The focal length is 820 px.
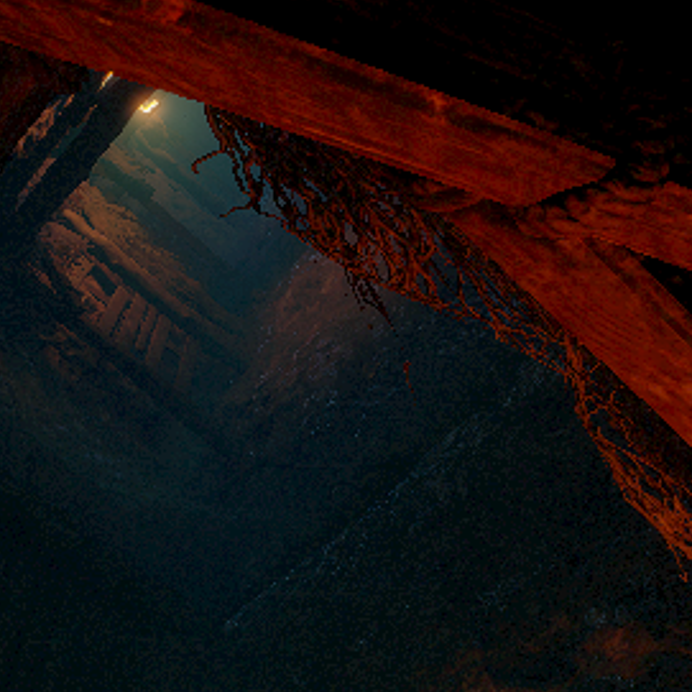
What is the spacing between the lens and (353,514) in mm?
7527

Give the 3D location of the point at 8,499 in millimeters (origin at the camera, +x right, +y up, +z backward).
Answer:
(-2718, -1237, -6223)

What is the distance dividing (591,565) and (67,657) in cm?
371

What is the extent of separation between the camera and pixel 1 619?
5631 mm

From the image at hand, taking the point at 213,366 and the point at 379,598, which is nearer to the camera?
the point at 379,598

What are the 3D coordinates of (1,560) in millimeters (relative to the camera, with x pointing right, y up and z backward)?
(-2681, -1670, -6003)

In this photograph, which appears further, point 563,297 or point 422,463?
point 422,463

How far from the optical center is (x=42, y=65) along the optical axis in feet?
7.57

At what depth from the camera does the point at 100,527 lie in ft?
25.1

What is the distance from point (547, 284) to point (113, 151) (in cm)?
1329

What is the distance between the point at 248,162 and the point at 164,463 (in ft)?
30.1

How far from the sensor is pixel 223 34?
0.83 meters

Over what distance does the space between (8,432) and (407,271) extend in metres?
7.03

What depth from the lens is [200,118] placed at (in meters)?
29.0

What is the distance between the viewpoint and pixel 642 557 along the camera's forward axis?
180 inches

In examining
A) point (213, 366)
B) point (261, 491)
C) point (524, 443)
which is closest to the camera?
point (524, 443)

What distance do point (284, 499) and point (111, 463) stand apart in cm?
194

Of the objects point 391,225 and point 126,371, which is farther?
point 126,371

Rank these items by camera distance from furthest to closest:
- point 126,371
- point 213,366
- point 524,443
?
point 213,366 → point 126,371 → point 524,443

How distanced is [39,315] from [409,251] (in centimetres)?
863

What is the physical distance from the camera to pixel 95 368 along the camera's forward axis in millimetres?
9356

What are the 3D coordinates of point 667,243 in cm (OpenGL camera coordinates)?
(43, 14, -124)

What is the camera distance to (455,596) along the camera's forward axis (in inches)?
220
